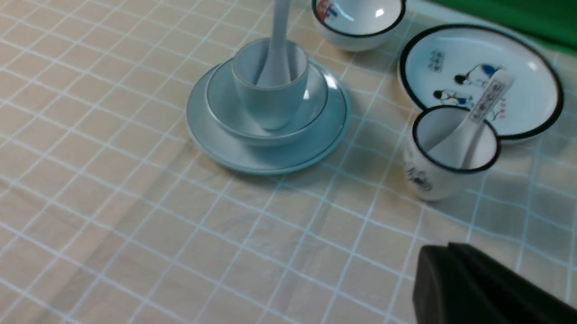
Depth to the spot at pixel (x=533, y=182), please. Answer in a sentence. I'd estimate 435 millimetres.
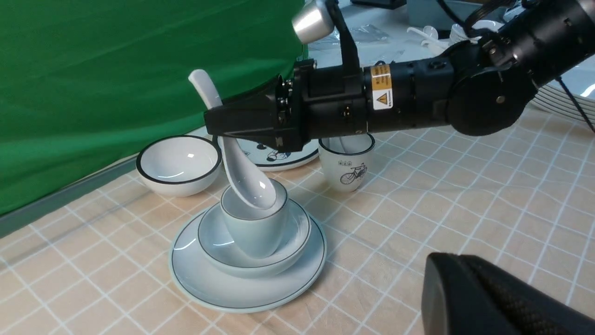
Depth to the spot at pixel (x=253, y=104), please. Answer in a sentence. I'd estimate 363 millimetres.
